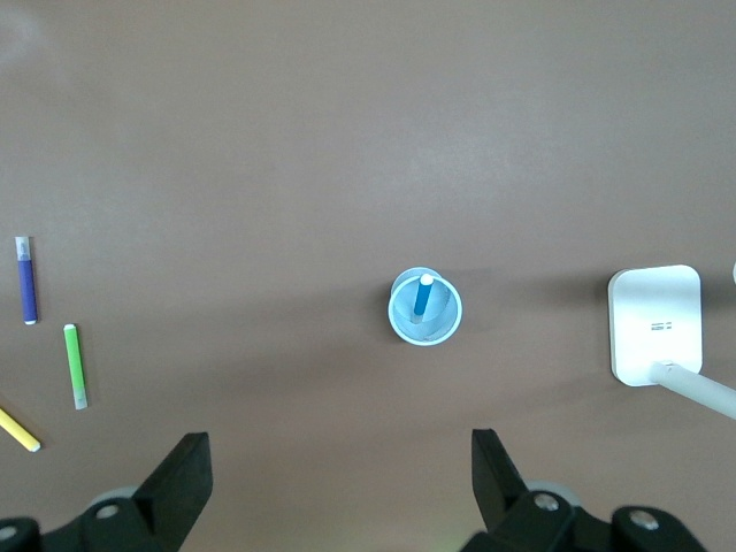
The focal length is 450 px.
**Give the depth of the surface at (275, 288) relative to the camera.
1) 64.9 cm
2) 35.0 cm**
1) 64.9 cm

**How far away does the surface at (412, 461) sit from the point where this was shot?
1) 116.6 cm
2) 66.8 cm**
2) 66.8 cm

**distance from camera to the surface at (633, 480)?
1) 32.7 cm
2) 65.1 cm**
2) 65.1 cm

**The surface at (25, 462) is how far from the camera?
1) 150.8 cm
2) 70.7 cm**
2) 70.7 cm

